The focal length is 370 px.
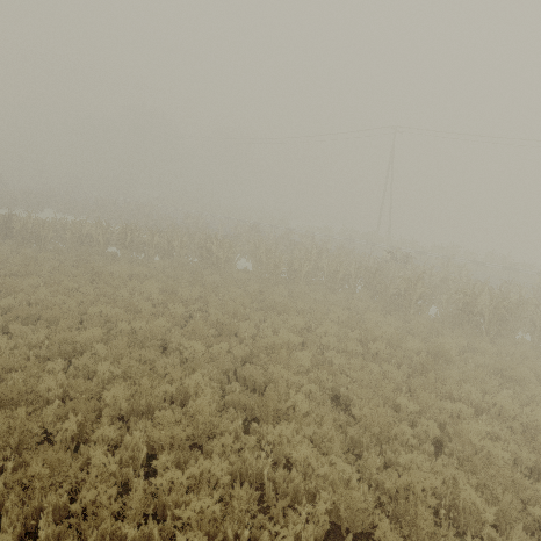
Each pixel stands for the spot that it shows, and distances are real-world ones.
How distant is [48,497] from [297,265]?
44.7 feet

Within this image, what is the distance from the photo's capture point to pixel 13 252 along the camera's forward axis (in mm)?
15874

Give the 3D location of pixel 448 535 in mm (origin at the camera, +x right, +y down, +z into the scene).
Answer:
(2275, 3417, 5465)

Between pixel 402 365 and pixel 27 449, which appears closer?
pixel 27 449

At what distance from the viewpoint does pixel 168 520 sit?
15.5 ft

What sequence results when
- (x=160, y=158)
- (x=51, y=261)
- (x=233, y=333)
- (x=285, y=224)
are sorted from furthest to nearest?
1. (x=160, y=158)
2. (x=285, y=224)
3. (x=51, y=261)
4. (x=233, y=333)

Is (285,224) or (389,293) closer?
(389,293)

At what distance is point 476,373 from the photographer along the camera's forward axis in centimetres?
1033

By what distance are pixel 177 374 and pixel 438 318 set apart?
1103 centimetres

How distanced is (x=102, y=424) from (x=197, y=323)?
163 inches

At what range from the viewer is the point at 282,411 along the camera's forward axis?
7.23 meters

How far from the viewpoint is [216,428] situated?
689 cm

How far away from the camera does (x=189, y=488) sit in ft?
18.0

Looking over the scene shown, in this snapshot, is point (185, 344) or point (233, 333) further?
point (233, 333)

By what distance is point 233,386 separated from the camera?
825cm

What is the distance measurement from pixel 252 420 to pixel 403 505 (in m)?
2.82

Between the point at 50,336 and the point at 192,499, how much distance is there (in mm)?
5542

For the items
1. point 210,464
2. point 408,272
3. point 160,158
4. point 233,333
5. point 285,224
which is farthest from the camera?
point 160,158

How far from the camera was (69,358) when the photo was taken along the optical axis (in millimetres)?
8444

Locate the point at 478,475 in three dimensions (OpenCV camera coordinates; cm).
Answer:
(322, 317, 653)

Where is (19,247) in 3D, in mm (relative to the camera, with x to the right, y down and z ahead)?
(-12048, -1092, 16626)

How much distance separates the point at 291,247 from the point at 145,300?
13.1m
